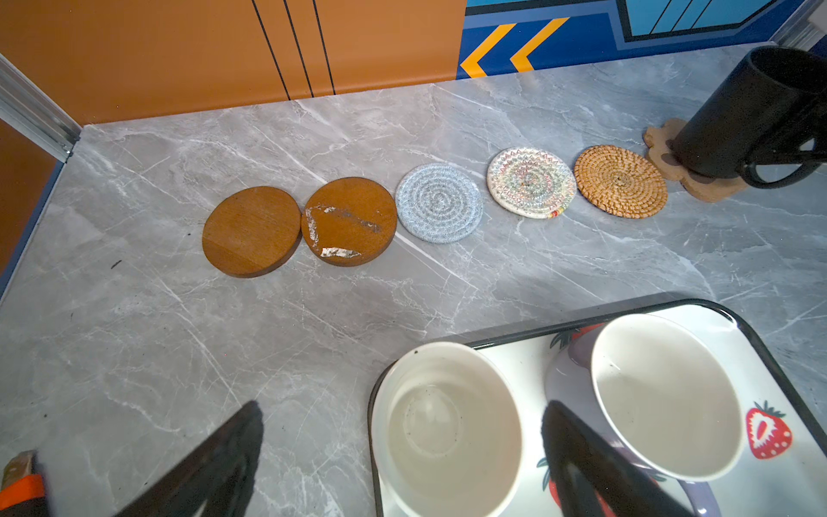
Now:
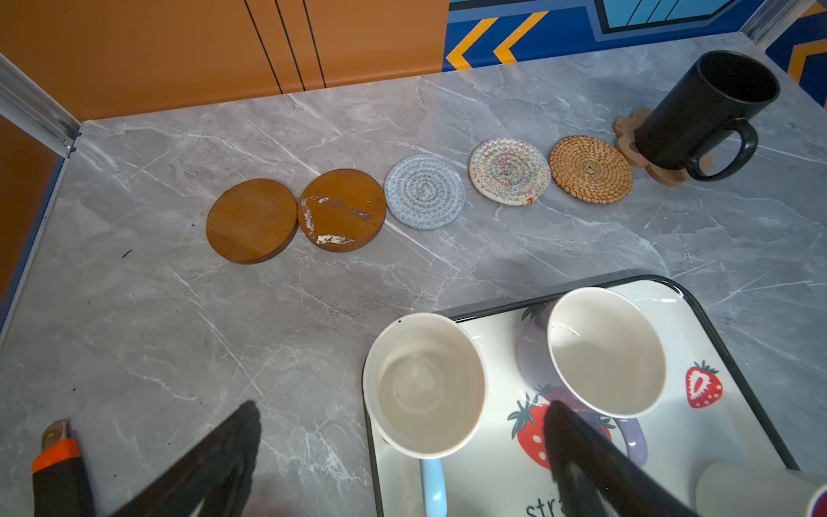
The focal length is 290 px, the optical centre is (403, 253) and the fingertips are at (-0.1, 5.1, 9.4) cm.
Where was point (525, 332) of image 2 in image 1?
[555, 363]
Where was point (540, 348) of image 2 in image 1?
[575, 383]
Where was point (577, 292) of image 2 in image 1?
[623, 320]
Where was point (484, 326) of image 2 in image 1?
[508, 354]
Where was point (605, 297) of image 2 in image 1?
[657, 326]
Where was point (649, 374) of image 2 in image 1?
[718, 422]
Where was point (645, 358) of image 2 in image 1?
[708, 399]
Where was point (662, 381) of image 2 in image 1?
[738, 434]
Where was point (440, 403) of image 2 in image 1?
[459, 444]
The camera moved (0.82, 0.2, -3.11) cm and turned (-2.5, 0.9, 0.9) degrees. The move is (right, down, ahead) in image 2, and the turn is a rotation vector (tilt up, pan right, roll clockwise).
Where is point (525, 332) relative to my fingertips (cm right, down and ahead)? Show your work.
Same point in image 1: (555, 363)
Lens distortion: small
Corrected for the turn = (555, 363) rotated by (2.5, -0.9, -0.9) degrees = (549, 346)
Shift in x = 549 - 525 = 24 px
Pixels from centre = 549 - 403 = 146 px
Depth = (focal length · move right - pixels from centre · move ahead) / shift = (290 · 0.82 - 146 · (-3.11)) / 24 = (237.8 - (-454.06)) / 24 = 691.86 / 24 = 28.8 cm
Right of the camera ≈ 12.1 cm
Down from the camera ≈ 7.4 cm
From the fingertips = (right, down, depth) - fingertips = (12.1, 7.4, 28.8) - (-0.1, 5.1, 9.4) = (12.2, 2.3, 19.4) cm
Is that point where the fingertips would close? no
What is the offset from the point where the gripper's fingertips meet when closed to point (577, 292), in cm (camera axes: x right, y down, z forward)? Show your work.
Same point in image 1: (623, 320)
Lens distortion: small
Corrected for the turn = (623, 320) rotated by (2.5, -0.9, -0.9) degrees = (615, 303)
Shift in x = 615 - 577 = 38 px
Pixels from centre = 615 - 403 = 212 px
Depth = (focal length · move right - pixels from centre · move ahead) / shift = (290 · 0.82 - 212 · (-3.11)) / 38 = (237.8 - (-659.32)) / 38 = 897.12 / 38 = 23.6 cm
Right of the camera ≈ 14.2 cm
Down from the camera ≈ 3.0 cm
From the fingertips = (right, down, depth) - fingertips = (14.2, 3.0, 23.6) - (-0.1, 5.1, 9.4) = (14.3, -2.1, 14.2) cm
Is that point where the fingertips would close? no
